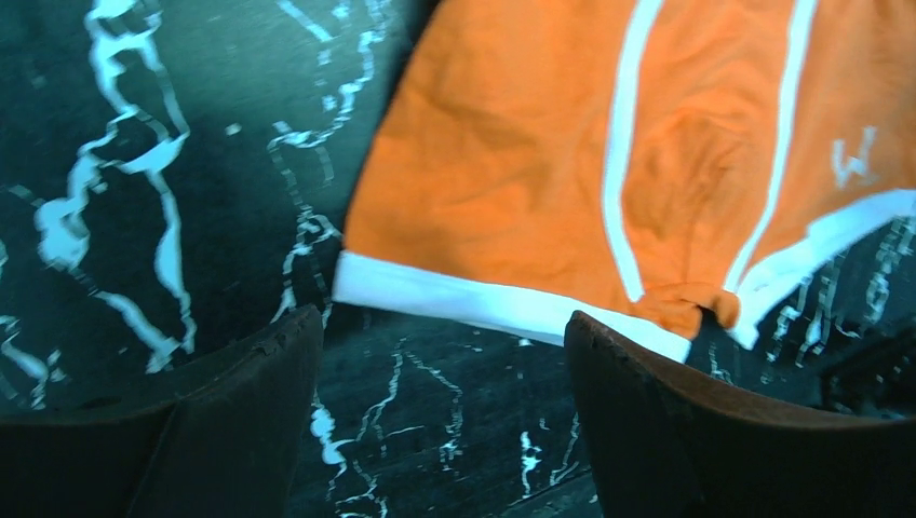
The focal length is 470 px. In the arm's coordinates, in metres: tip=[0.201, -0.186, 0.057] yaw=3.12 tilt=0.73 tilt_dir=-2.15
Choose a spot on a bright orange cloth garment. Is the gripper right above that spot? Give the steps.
Bright orange cloth garment: pixel (641, 153)
Where the gripper would land: (407, 290)
Gap right in the image ≈ 0.113 m
Gap up in the image ≈ 0.048 m
Image right, in the arm's axes = (cos(yaw), sin(yaw)) = (cos(3.12), sin(3.12)) = (-1.000, 0.022)
Image up, in the arm's axes = (-sin(yaw), cos(yaw)) = (-0.022, -1.000)
Move = gap right × image right + gap up × image up = 0.113 × (-1.000, 0.022) + 0.048 × (-0.022, -1.000) = (-0.114, -0.046) m
New position = tip + move = (0.201, -0.186) + (-0.114, -0.046) = (0.087, -0.232) m
Distance to move = √((-0.114)² + (-0.046)²) = 0.123 m
Lined up (within 0.02 m)? 0.123 ≥ 0.02, so no
